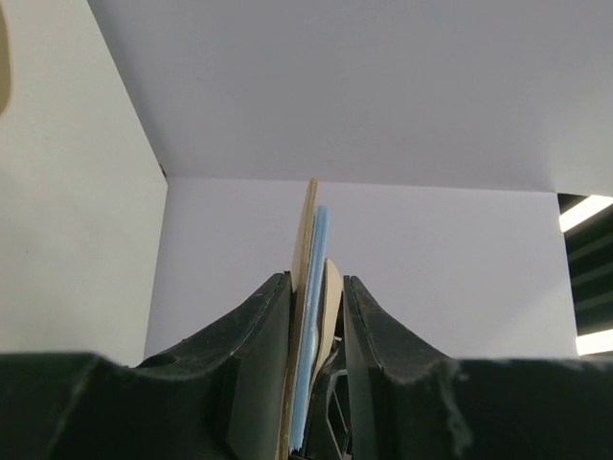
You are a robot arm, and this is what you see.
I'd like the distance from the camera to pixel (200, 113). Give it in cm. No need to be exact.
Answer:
75
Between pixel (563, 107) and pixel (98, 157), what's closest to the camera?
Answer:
pixel (98, 157)
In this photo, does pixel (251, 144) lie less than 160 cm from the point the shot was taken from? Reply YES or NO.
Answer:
YES
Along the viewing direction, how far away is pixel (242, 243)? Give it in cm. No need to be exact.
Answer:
88
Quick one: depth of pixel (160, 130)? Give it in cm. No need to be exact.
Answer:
79
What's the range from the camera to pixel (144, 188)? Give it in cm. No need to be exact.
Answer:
75
